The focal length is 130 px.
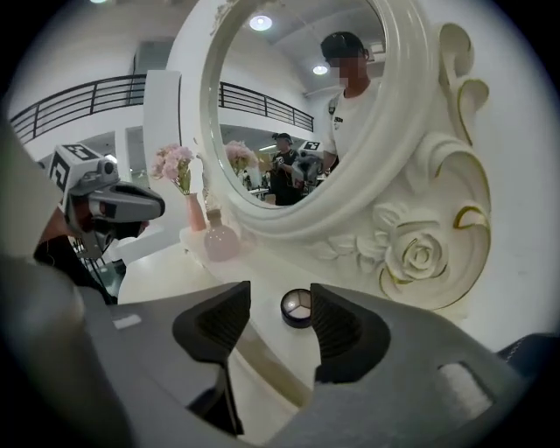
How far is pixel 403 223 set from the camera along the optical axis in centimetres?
9.7

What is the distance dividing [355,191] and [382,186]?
0.085 ft

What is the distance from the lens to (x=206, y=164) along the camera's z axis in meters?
0.34

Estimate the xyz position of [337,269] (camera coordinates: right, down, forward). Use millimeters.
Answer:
(80, 67, 173)

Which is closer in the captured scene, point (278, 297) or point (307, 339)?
point (307, 339)

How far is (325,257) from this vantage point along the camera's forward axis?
183 millimetres

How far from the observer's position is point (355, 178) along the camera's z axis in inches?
4.51

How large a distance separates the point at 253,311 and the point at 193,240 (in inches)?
12.77

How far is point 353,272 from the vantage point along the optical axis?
15.6 cm

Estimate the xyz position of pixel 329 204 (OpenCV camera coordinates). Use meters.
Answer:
(0.054, -0.019, 0.141)

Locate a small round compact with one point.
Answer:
(295, 306)

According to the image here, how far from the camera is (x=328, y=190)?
137 mm

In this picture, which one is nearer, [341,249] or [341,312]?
[341,312]

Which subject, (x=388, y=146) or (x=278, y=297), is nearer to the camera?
(x=388, y=146)

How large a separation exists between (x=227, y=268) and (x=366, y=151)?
0.929ft

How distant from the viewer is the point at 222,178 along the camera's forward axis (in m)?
0.34

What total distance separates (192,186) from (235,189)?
23.7 centimetres

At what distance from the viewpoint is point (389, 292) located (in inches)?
4.66
